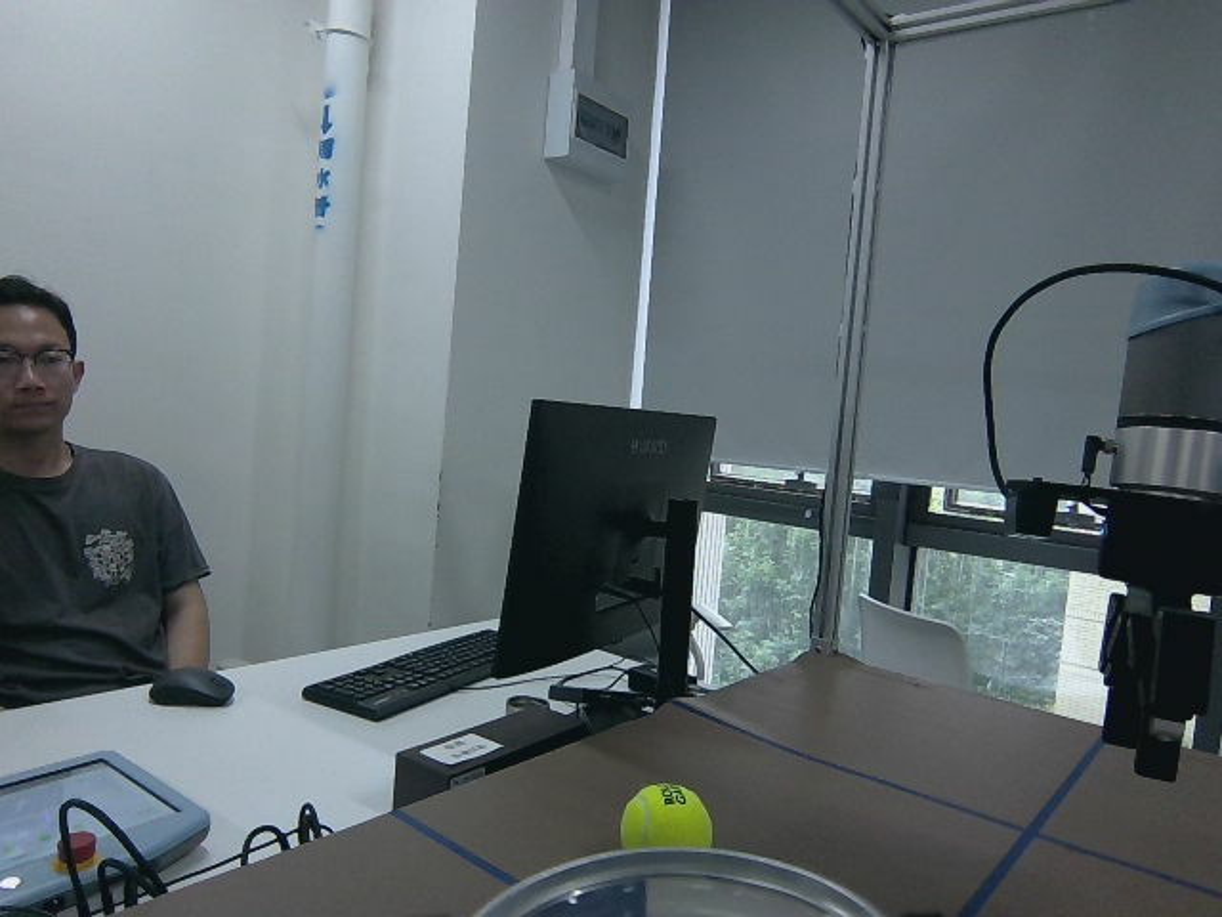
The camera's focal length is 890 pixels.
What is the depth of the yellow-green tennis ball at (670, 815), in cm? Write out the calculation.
True size ≈ 6.2 cm
Endpoints: (623, 815), (707, 815)
Size in pixels = 707 − 623 = 84 px
Depth = focal length × true size ÷ size in pixels = 890 × 6.2 ÷ 84 = 65.7 cm
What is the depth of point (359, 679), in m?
1.30
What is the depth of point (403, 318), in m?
2.46
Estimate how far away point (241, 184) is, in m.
2.52
